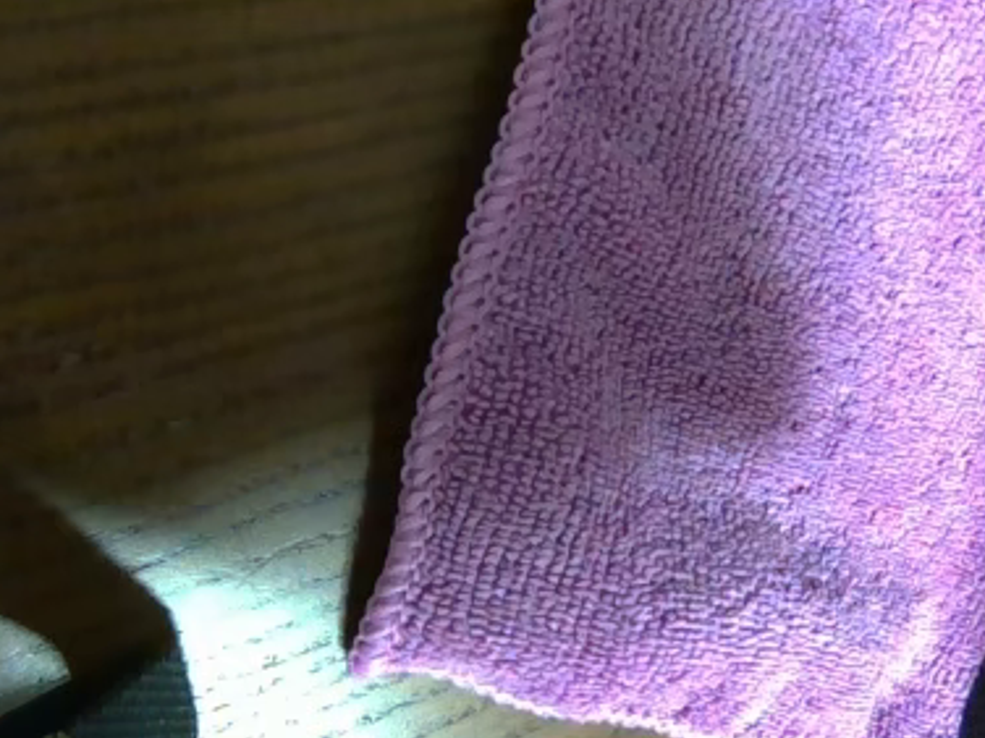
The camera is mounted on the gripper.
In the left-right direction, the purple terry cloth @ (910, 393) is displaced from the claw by 6 cm to the right.
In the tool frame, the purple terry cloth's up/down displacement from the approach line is 1 cm up.
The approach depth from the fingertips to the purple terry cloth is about 5 cm.
